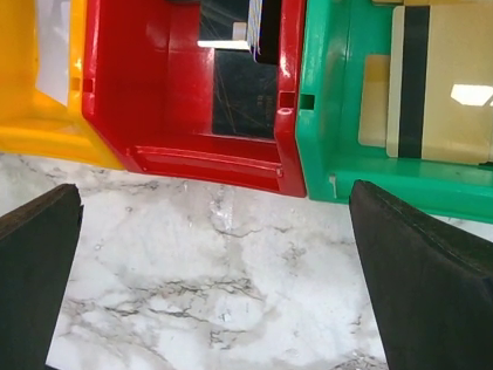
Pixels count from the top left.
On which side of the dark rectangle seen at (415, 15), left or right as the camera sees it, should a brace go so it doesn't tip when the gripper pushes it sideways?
right
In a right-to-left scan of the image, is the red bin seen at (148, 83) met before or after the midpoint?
after
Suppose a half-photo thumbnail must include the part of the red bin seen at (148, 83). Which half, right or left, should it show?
left
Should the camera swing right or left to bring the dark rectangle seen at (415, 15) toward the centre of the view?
right
